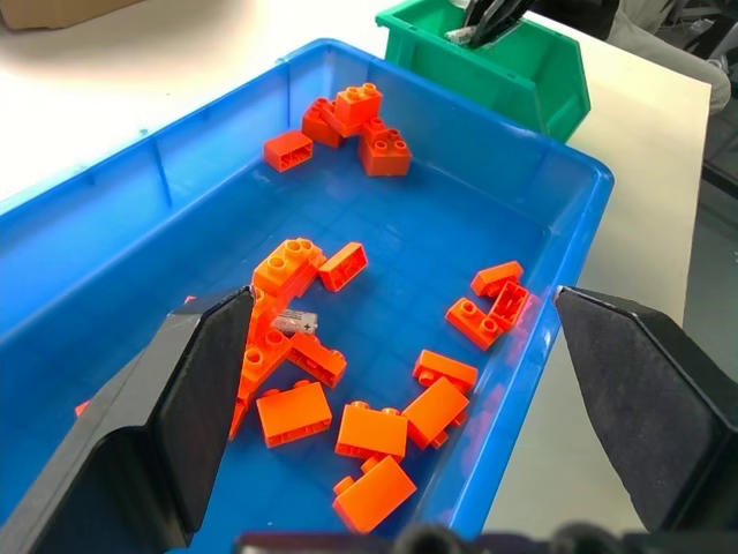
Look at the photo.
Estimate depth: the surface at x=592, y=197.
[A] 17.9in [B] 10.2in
B
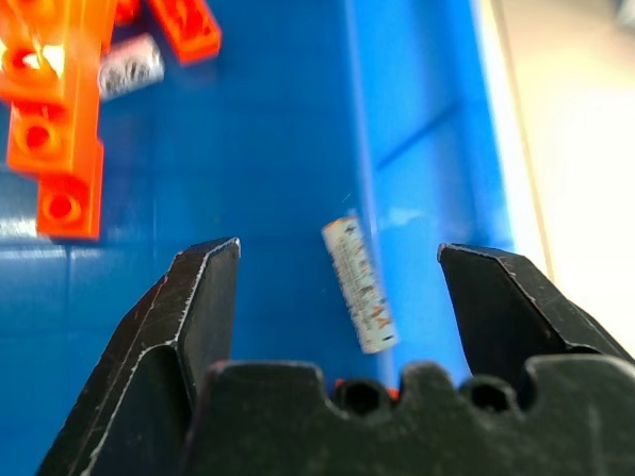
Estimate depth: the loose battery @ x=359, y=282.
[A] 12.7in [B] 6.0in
B
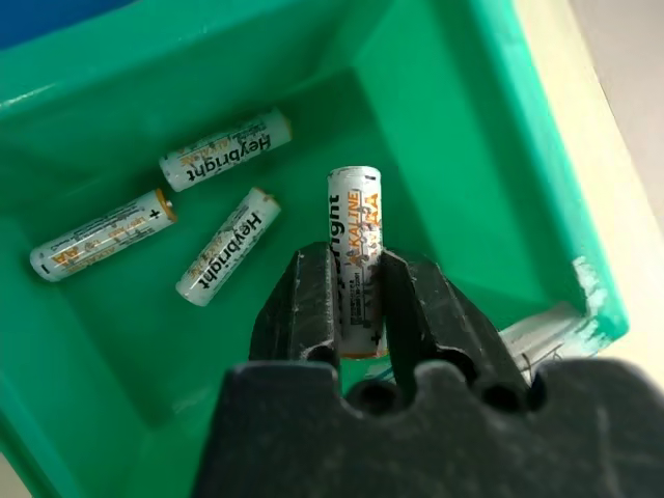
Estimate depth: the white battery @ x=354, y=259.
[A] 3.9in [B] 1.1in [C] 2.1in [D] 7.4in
A
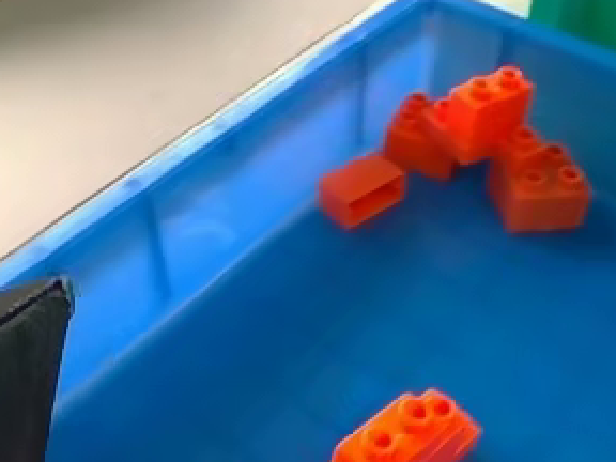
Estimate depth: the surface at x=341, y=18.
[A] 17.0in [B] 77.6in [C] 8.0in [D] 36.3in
A
